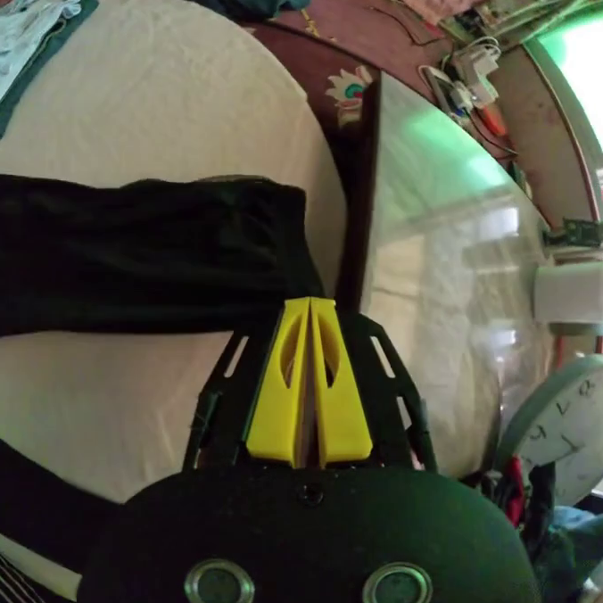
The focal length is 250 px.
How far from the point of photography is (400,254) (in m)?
0.225

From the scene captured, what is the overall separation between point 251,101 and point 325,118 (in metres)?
0.147

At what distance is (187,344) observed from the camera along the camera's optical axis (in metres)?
0.208

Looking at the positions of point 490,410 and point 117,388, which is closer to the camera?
point 117,388

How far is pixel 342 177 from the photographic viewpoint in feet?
0.854

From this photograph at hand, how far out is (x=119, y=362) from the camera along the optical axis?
0.186 m

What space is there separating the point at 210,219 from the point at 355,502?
0.194 m

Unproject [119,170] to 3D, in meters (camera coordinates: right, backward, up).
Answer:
(-0.170, -0.180, 0.122)

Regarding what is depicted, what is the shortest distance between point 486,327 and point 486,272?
0.074m

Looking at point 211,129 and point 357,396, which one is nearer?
point 357,396

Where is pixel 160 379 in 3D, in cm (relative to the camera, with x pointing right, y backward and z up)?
(-12.7, -19.8, -6.9)

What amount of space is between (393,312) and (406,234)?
3.10 inches

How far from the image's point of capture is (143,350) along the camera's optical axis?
0.193 metres

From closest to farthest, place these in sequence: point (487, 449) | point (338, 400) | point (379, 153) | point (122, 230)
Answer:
point (338, 400)
point (122, 230)
point (379, 153)
point (487, 449)

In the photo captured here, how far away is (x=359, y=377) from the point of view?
0.255 feet

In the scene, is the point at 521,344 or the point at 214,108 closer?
the point at 214,108

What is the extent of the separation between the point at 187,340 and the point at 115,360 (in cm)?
7.1

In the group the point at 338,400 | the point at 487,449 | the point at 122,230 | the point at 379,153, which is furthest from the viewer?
the point at 487,449

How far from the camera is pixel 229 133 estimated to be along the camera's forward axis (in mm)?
214

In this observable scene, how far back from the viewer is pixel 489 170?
11.75 inches

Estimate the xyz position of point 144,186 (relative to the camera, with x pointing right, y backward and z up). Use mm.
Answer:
(-128, -170, 93)

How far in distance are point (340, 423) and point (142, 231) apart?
7.61 inches

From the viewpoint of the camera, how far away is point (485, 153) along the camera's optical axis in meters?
0.299
